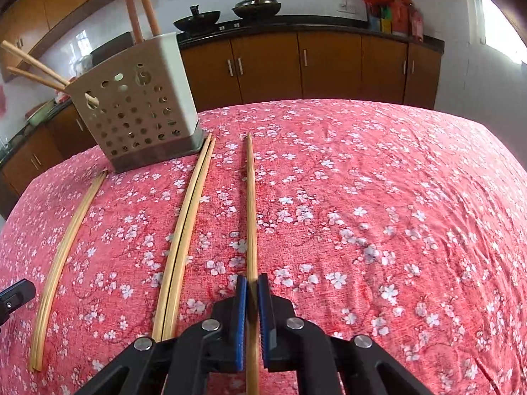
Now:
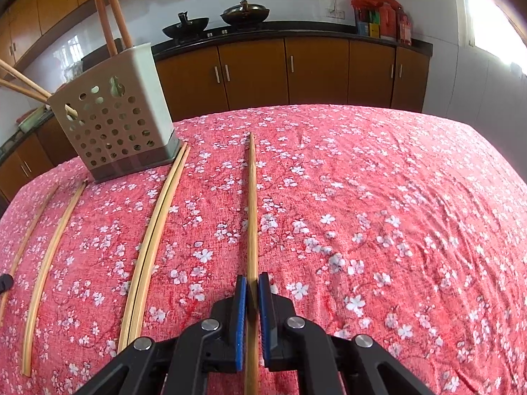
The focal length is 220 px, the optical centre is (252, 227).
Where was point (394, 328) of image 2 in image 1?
[423, 316]
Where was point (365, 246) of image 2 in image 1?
[395, 238]
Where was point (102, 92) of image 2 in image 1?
[126, 79]
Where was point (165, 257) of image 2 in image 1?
[199, 247]
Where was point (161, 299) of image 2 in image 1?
[199, 291]
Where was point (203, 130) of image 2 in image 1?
[226, 121]
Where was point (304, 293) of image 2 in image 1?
[343, 283]
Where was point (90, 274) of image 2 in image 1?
[116, 265]
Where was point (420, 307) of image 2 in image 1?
[445, 298]
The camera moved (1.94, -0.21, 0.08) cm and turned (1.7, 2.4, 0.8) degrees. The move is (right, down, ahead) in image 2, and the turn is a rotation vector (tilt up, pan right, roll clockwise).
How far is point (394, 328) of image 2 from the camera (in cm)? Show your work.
Match in image 1: (423, 316)
Lens distortion: too large to triangulate
Depth ≈ 9.7 cm
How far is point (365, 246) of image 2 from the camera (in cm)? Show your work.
Match in image 1: (395, 238)
Lens distortion: too large to triangulate
Depth ≈ 13.6 cm
